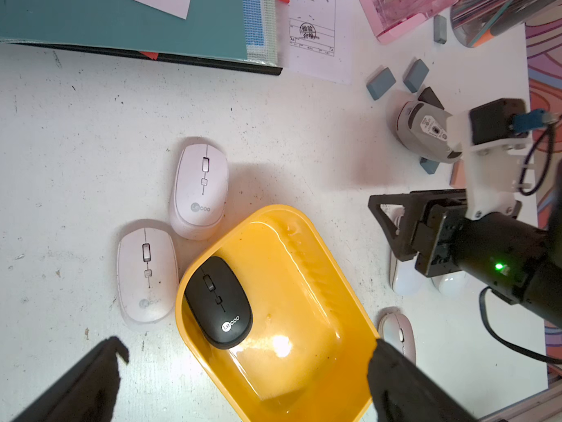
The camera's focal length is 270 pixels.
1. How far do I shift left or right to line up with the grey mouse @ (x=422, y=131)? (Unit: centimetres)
Right 25.7cm
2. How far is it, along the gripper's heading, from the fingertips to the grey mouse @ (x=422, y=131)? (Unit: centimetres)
32.9cm
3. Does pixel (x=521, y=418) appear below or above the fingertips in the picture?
Below
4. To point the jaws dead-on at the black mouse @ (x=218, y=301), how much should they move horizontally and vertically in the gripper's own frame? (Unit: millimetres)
Left 26mm, down 136mm
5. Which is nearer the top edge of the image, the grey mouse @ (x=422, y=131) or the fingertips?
The grey mouse @ (x=422, y=131)
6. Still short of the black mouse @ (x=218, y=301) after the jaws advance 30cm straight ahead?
No
